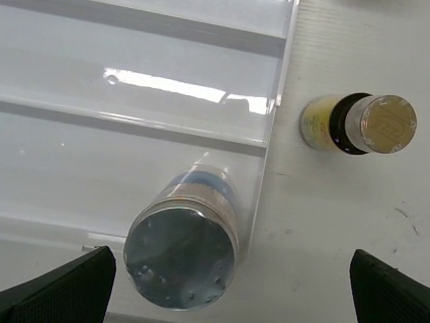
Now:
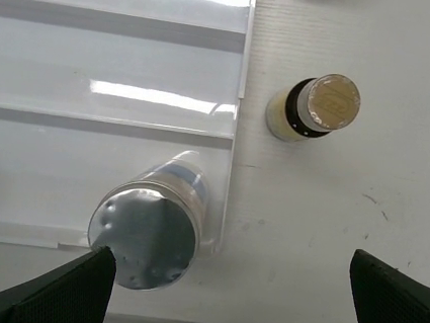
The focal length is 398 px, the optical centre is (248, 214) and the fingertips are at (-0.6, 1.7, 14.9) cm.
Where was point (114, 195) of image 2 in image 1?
[152, 213]
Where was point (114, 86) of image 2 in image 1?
[143, 86]
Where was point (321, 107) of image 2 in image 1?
[375, 129]
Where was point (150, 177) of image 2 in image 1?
[183, 190]
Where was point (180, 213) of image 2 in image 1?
[221, 233]
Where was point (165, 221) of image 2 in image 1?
[205, 241]
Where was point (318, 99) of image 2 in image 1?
[372, 121]
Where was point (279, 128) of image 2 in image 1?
[317, 139]
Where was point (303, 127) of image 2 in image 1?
[347, 144]
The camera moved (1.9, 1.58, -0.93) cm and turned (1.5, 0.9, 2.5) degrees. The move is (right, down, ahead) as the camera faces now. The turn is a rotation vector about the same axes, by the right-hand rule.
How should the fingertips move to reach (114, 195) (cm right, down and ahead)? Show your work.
In image 1: (152, 213)
Lens distortion: small
With the camera's turn undone = (152, 213) rotated by (-1.5, -0.9, -2.5) degrees = (146, 228)
Parallax in y = 228 − 195 = 33 px
Pixels from centre = 228 − 214 = 14 px
Depth = (focal length × move down − pixels from centre × move ahead) / parallax = (398 × 1.58 − 14 × (-0.93)) / 33 = (628.84 − (-13.02)) / 33 = 641.86 / 33 = 19.5 cm
Right of the camera = (x − centre x) × depth / focal length = (114 − 248) × 19.5 / 398 = -6.6 cm
Down from the camera = (y − centre y) × depth / focal length = (195 − 214) × 19.5 / 398 = -0.9 cm
Offset = (right, down, depth) − fingertips = (-6.6, -0.9, 19.5) − (-0.6, 1.7, 14.9) = (-6.0, -2.6, 4.6) cm
Would closing now pinch that exact spot? no
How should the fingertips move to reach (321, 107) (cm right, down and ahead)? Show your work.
In image 1: (375, 129)
Lens distortion: small
With the camera's turn undone = (375, 129) rotated by (-1.5, -0.9, -2.5) degrees = (364, 135)
Parallax in x = 364 − 321 = 43 px
Pixels from centre = 364 − 248 = 116 px
Depth = (focal length × move right − pixels from centre × move ahead) / parallax = (398 × 1.9 − 116 × (-0.93)) / 43 = (756.2 − (-107.88)) / 43 = 864.08 / 43 = 20.1 cm
Right of the camera = (x − centre x) × depth / focal length = (321 − 248) × 20.1 / 398 = 3.7 cm
Down from the camera = (y − centre y) × depth / focal length = (107 − 214) × 20.1 / 398 = -5.4 cm
Offset = (right, down, depth) − fingertips = (3.7, -5.4, 20.1) − (-0.6, 1.7, 14.9) = (4.3, -7.1, 5.2) cm
Would closing now pinch that exact spot? no
